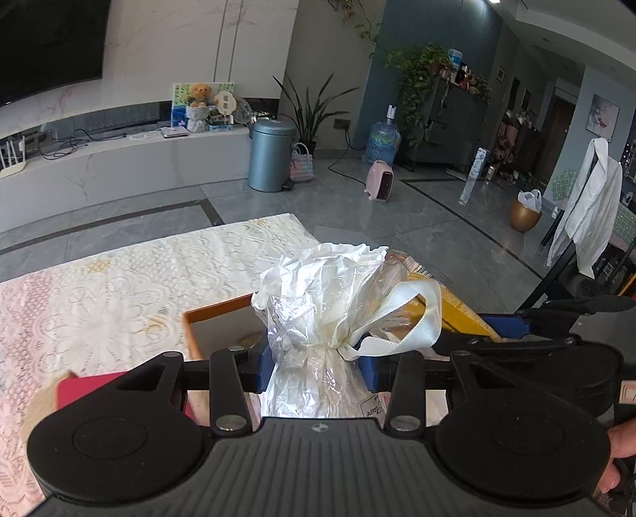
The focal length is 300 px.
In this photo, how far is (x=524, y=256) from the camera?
5.602 ft

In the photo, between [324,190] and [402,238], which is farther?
[324,190]

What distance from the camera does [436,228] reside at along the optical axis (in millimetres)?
1692

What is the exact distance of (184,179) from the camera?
59.21 inches

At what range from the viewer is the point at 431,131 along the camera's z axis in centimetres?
232.5

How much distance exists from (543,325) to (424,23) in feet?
9.378

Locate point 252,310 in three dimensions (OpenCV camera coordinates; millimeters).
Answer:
(-66, 44, 286)

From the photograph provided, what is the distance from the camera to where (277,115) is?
1.839 metres

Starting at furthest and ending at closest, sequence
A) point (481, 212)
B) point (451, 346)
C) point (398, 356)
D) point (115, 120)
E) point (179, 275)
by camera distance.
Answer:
point (481, 212), point (115, 120), point (179, 275), point (451, 346), point (398, 356)

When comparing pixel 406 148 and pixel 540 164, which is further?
pixel 540 164

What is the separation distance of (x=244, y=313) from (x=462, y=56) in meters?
3.356

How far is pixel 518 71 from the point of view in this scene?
2901mm

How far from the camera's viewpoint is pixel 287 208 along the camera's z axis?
153.9cm

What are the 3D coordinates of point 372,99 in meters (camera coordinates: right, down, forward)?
(0.437, -1.367, 2.142)

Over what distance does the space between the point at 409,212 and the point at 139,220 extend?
1549 mm

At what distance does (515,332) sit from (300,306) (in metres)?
0.163

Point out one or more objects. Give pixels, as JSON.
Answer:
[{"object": "lace tablecloth", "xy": [119, 290]}, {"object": "clear plastic bag", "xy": [321, 302]}, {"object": "red-lidded box", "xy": [76, 388]}, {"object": "cream ribbon", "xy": [401, 330]}]

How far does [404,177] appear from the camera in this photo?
2349 millimetres
